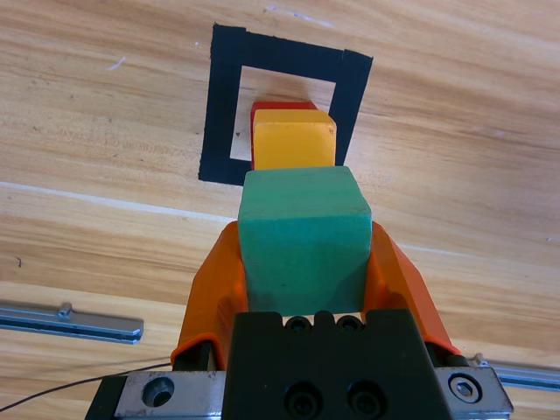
Query: What is the true 3D distance from the spot at (264, 93) to the yellow cube at (293, 145)?
(A) 151 mm (B) 47 mm (C) 84 mm (D) 26 mm
Result: C
Query: Distance of the green cube at (304, 239) from the lens?
(A) 33 mm (B) 109 mm (C) 60 mm (D) 199 mm
Result: B
Query: I need the depth offset of the spot at (454, 168) relative to the yellow cube at (293, 145), please.
(A) 45 mm (B) 403 mm (C) 194 mm (D) 93 mm
Result: D
